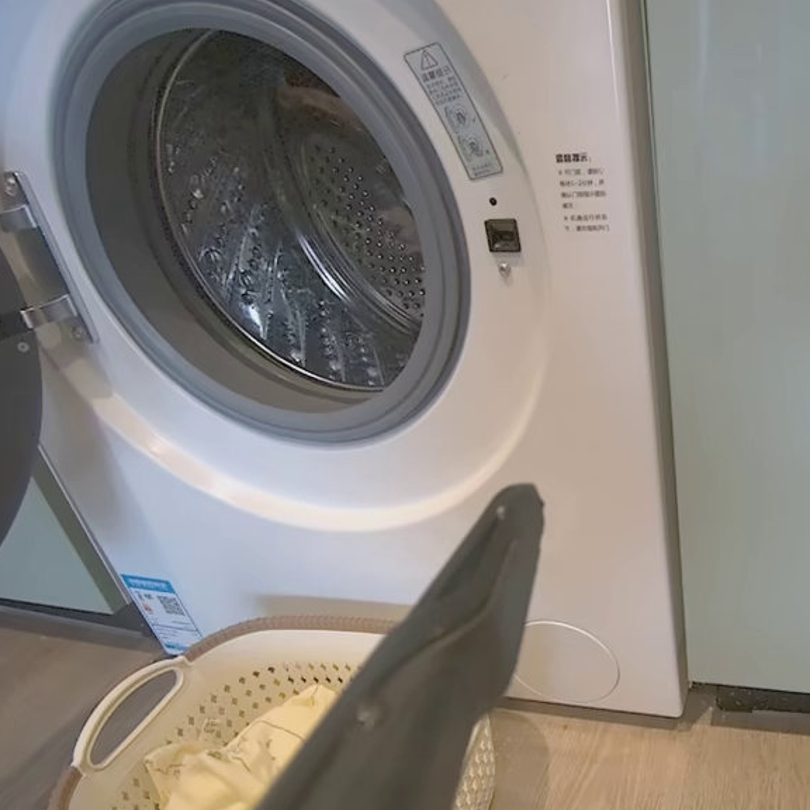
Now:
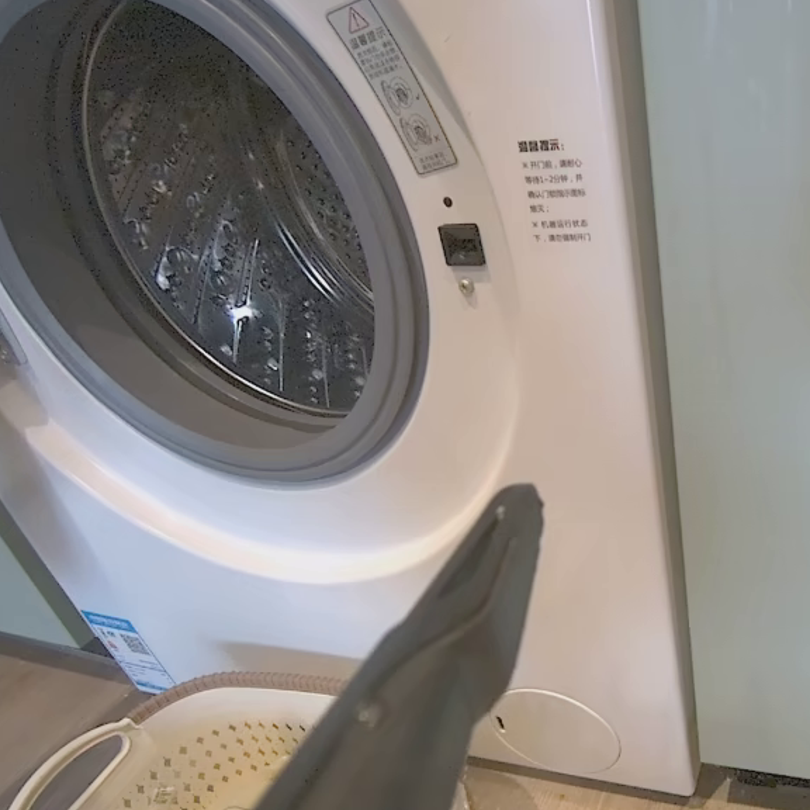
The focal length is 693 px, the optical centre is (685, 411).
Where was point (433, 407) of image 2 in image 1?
[469, 371]
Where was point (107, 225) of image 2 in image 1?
[173, 222]
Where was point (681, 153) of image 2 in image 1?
[679, 165]
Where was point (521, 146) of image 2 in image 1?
[557, 158]
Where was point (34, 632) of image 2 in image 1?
[68, 601]
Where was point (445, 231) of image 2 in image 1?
[489, 224]
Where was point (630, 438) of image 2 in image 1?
[635, 390]
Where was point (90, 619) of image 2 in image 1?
[129, 583]
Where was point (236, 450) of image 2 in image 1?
[288, 416]
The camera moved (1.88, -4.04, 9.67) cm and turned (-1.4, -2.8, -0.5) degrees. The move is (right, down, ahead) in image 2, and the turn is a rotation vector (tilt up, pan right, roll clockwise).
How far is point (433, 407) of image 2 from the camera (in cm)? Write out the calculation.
In image 1: (469, 371)
Lens distortion: small
Without the rotation = (469, 371) rotated by (1.4, 2.8, 0.5) degrees = (506, 353)
Shift in x = 506 - 433 = 73 px
Pixels from centre = 506 - 685 = -179 px
Depth = (focal length * move right - pixels from centre * move ahead) / shift = (693 * 1.88 - (-179) * 9.67) / 73 = (1302.84 - (-1730.93)) / 73 = 3033.77 / 73 = 41.6 cm
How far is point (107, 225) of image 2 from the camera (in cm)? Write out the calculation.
In image 1: (173, 222)
Lens distortion: too large to triangulate
Depth by eye: about 48.7 cm
